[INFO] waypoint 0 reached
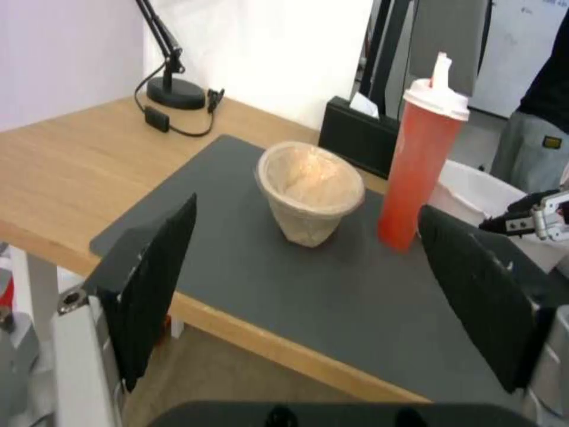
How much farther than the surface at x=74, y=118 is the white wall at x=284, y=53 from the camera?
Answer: Around 12.6 inches.
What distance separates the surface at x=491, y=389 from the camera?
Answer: Around 11.6 inches.
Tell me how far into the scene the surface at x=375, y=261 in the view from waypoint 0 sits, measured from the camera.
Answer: Around 16.5 inches.
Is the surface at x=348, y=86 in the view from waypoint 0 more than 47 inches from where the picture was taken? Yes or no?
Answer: No.
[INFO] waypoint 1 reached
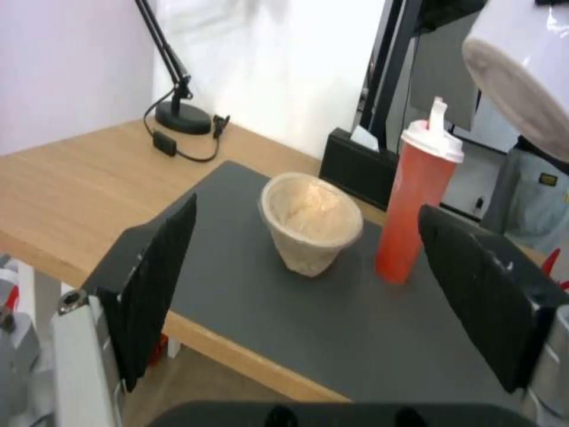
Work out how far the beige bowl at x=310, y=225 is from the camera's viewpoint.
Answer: Around 19.1 inches.
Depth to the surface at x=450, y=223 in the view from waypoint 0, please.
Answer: Around 4.2 inches.
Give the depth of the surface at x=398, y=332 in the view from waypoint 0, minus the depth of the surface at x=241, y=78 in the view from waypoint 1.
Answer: -23.1 inches.
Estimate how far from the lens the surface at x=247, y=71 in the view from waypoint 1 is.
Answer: Around 35.5 inches.
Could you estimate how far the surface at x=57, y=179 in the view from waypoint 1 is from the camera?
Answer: Around 16.9 inches.
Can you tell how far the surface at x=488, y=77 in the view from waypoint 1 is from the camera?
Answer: Around 5.1 inches.
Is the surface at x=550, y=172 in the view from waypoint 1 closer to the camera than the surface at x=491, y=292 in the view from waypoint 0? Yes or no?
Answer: No.
